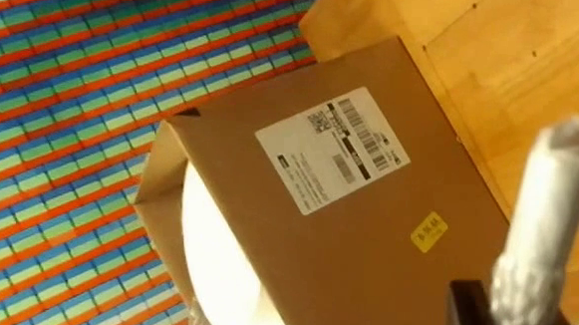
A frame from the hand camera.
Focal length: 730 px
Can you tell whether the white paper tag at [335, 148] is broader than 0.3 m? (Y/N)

N

